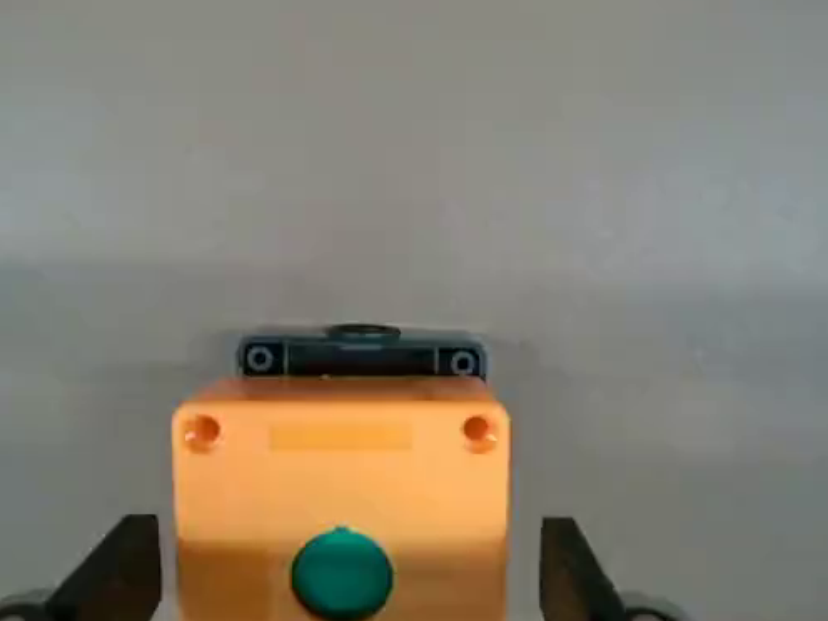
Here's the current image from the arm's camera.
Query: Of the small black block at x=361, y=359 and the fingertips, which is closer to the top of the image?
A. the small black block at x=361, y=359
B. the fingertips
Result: A. the small black block at x=361, y=359
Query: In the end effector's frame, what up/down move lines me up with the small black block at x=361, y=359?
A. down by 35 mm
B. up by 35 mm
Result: B. up by 35 mm
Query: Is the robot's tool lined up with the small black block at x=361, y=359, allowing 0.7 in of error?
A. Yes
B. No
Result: B. No
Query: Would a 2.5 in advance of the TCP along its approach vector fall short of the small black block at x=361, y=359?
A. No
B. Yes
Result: A. No
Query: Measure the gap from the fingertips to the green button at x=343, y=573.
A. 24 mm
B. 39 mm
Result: A. 24 mm
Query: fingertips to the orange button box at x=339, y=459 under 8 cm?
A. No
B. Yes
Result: B. Yes
